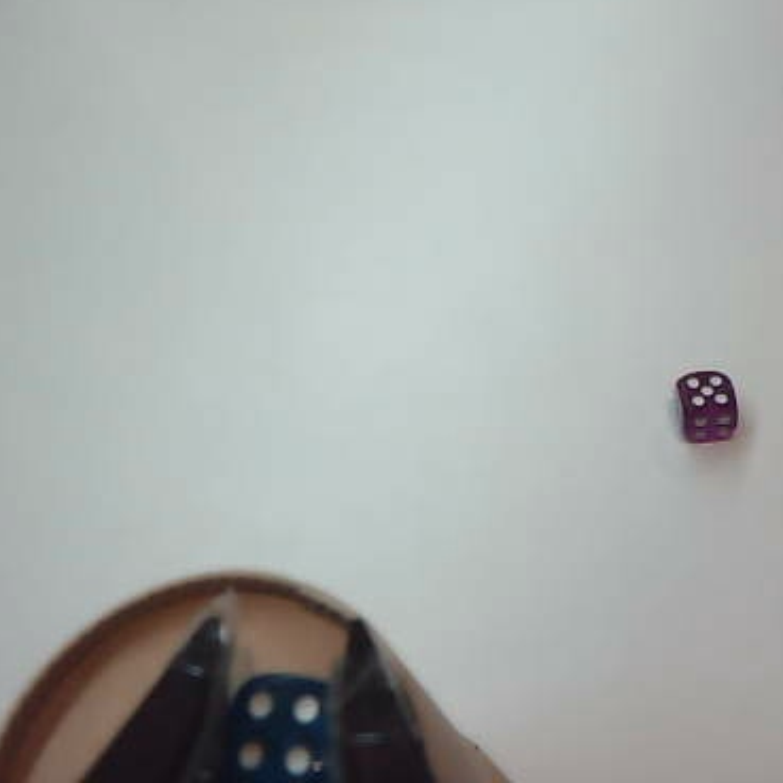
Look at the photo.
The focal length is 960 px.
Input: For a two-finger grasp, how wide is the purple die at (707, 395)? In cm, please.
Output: 1.1
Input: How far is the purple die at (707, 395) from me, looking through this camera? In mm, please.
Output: 217
